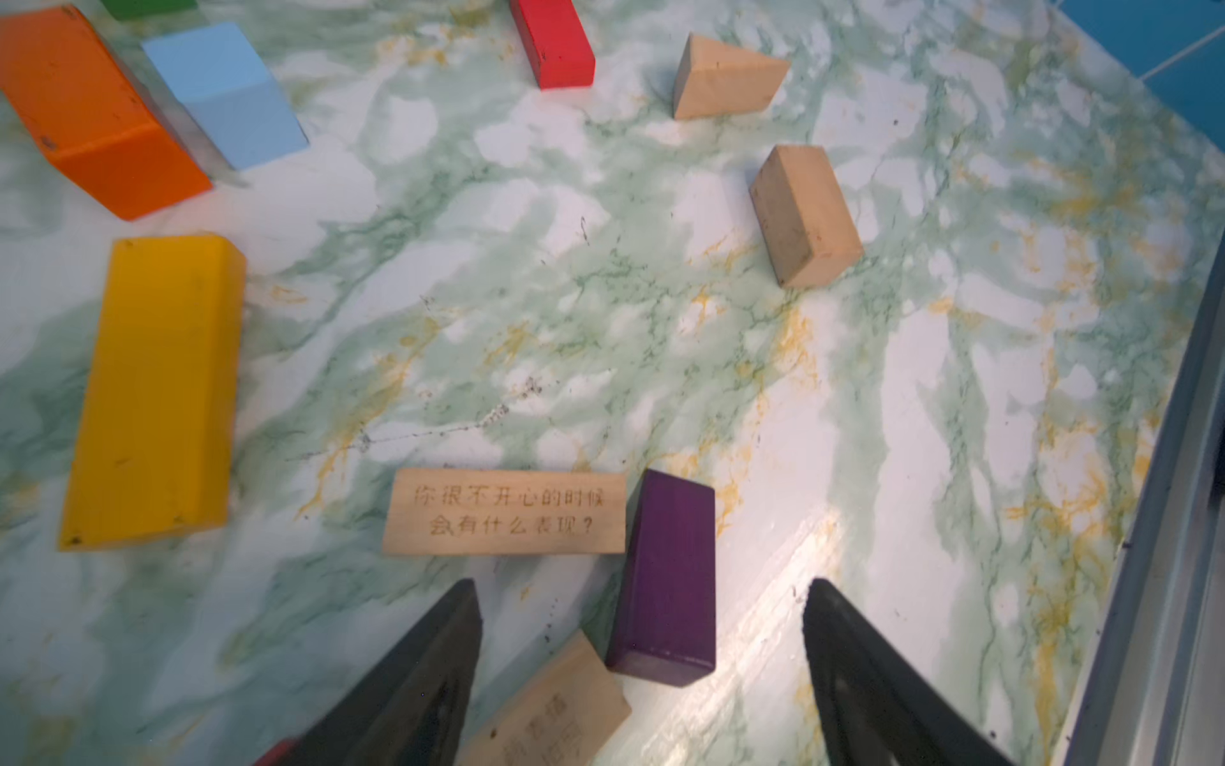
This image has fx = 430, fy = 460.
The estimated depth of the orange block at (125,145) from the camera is 13.9 centimeters.
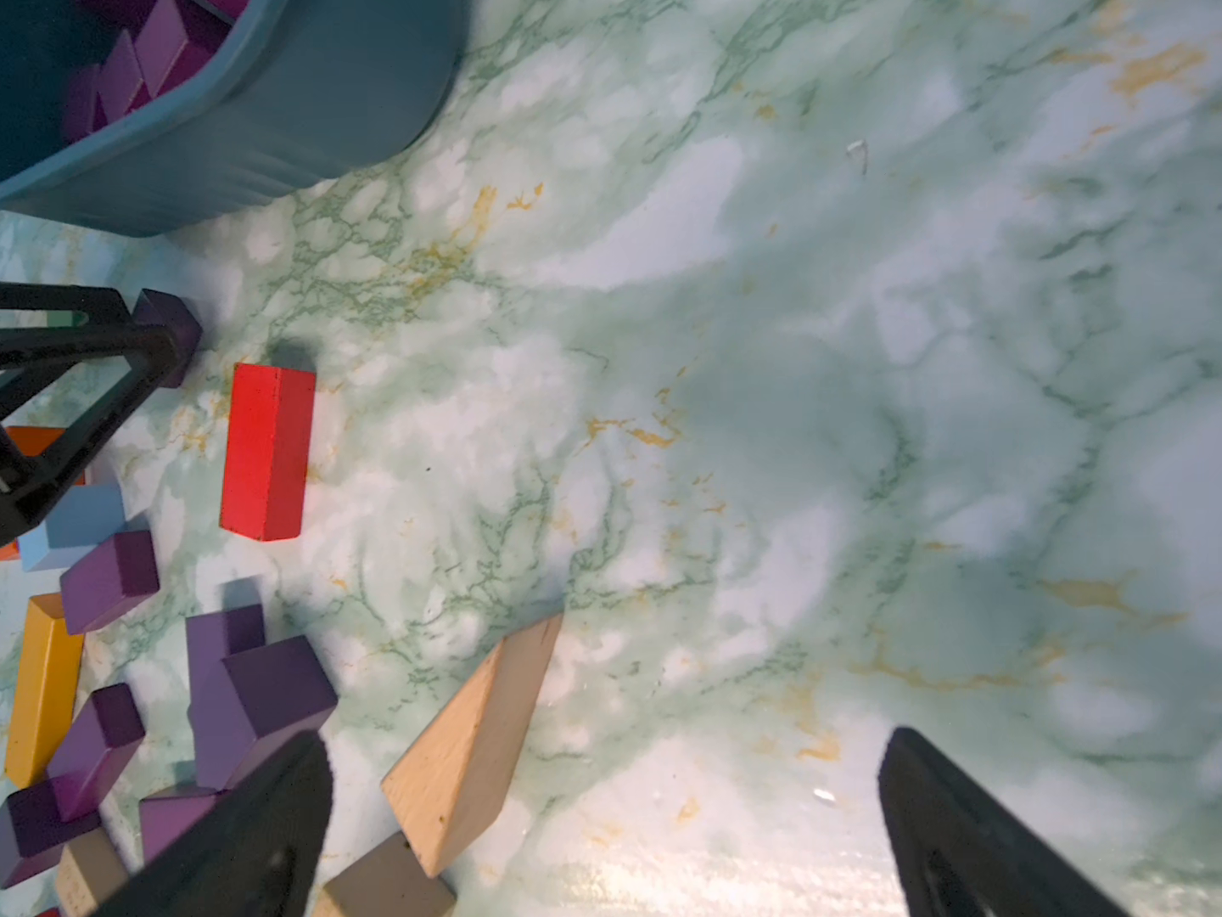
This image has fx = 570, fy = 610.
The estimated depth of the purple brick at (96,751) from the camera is 25.4 centimeters.
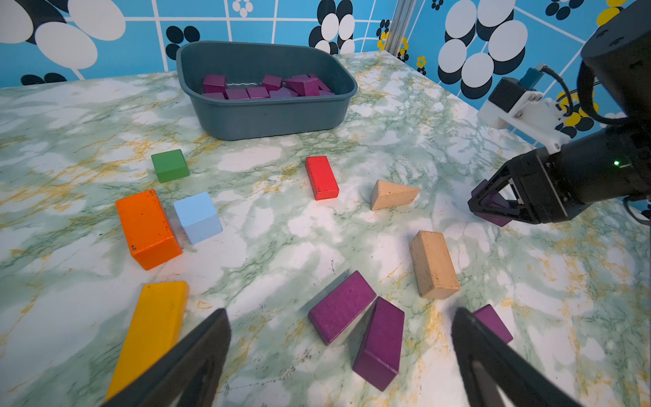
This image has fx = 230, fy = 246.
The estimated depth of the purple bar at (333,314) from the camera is 19.8 centimeters.
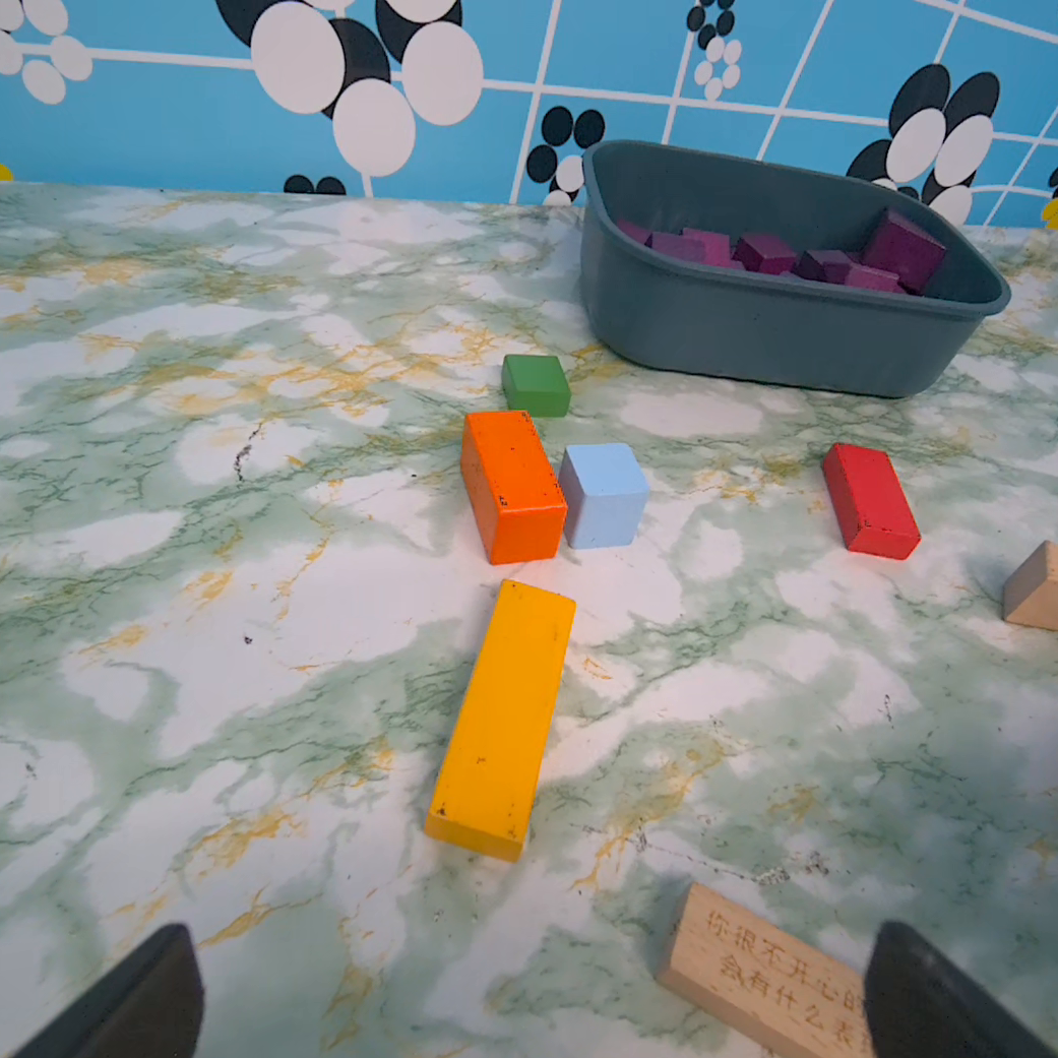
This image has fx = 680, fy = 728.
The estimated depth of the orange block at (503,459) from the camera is 28.4 centimeters.
